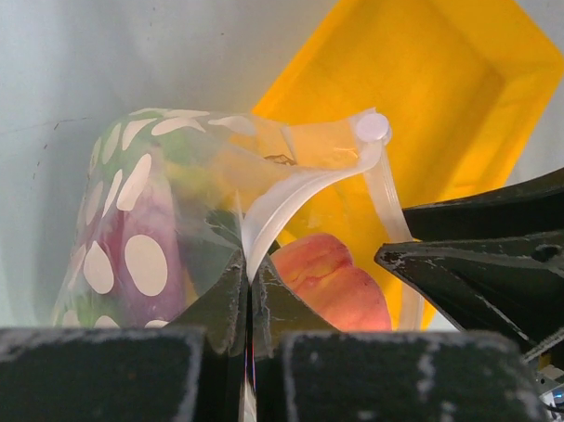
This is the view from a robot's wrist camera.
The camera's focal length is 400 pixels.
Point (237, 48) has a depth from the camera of 38.9 centimetres.
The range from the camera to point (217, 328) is 7.8 centimetres.
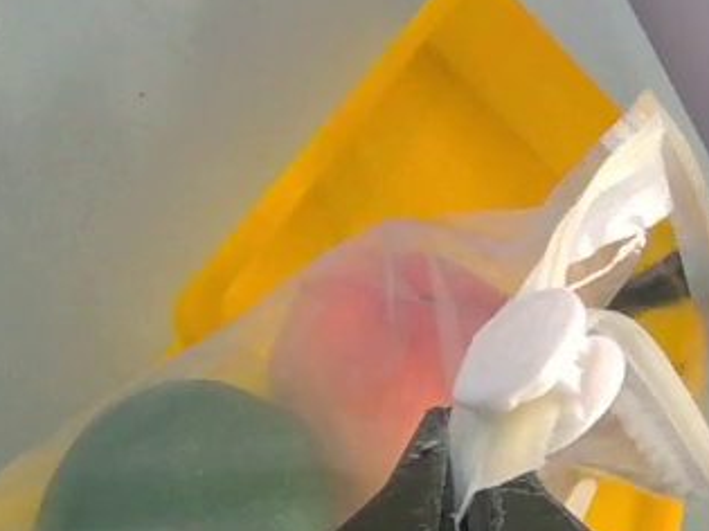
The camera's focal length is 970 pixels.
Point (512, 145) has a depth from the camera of 63.8 centimetres.
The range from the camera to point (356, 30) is 59.8 centimetres.
